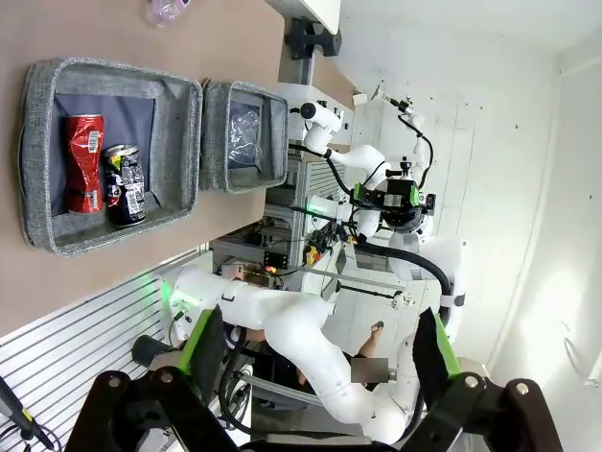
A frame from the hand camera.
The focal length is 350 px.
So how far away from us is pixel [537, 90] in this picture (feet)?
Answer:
about 8.9 ft
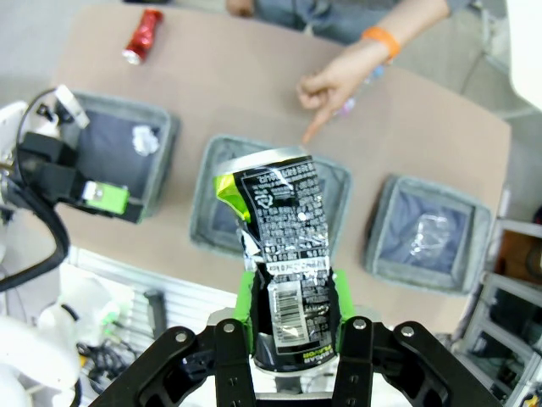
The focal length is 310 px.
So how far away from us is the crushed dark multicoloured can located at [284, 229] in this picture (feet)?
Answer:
about 0.4 ft
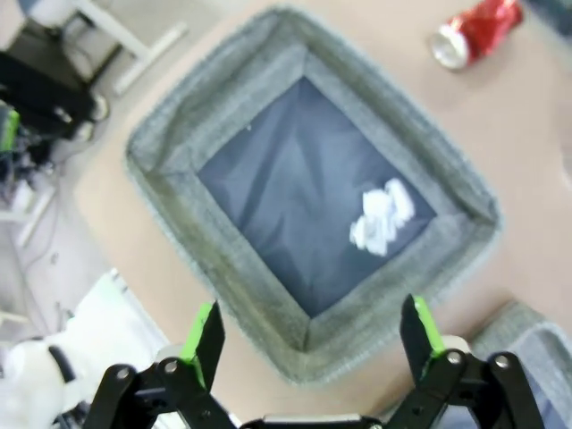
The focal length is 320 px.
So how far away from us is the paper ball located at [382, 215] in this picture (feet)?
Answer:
about 1.0 ft
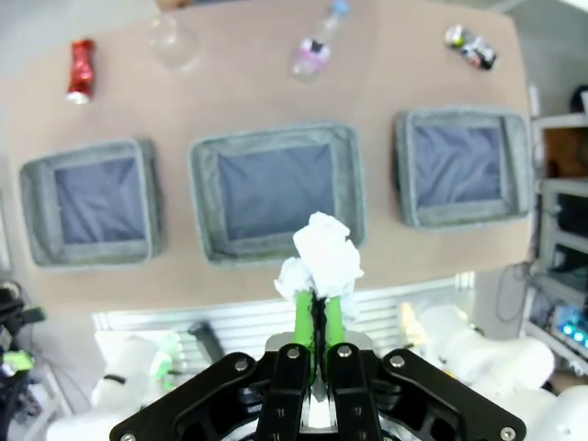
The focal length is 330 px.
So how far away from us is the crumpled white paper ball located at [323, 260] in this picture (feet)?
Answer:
about 0.4 ft
